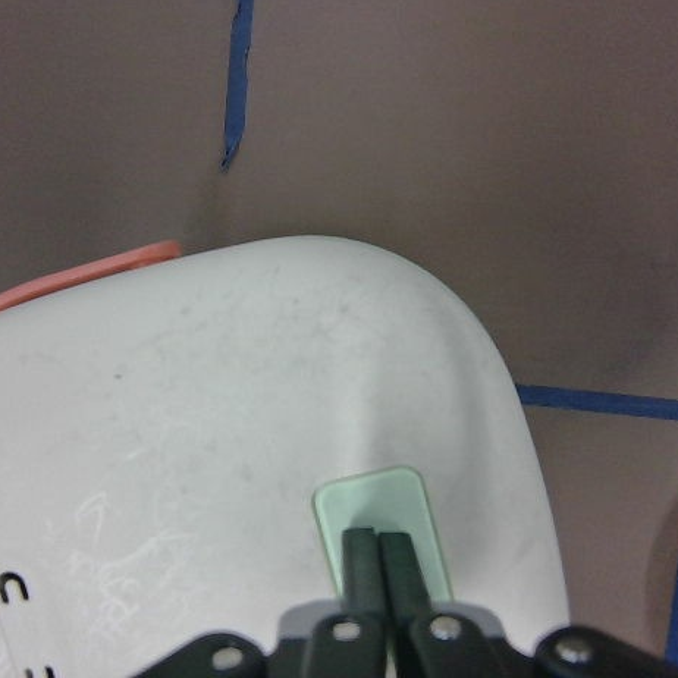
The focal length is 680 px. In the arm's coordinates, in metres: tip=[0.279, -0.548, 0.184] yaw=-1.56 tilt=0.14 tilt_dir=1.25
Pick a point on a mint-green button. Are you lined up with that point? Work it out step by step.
Mint-green button: at (361, 505)
Spot straight below the gripper: (400, 422)
Error right in the picture ≈ -0.004 m
Error up in the picture ≈ 0.017 m, ignoring height (the point only appears below the landing spot because of the viewpoint)
Picture right, in the arm's axes = (cos(yaw), sin(yaw)) = (cos(-1.56), sin(-1.56)) = (0.011, -1.000)
Picture up, in the arm's axes = (-sin(yaw), cos(yaw)) = (1.000, 0.011)
Move = error right × picture right + error up × picture up = -0.004 × (0.011, -1.000) + 0.017 × (1.000, 0.011) = (0.017, 0.004) m
Target = tip + move = (0.279, -0.548) + (0.017, 0.004) = (0.296, -0.544) m
Length of the move = √(0.017² + 0.004²) = 0.017 m
Lined up (within 0.02 m)? 0.017 < 0.02, so yes
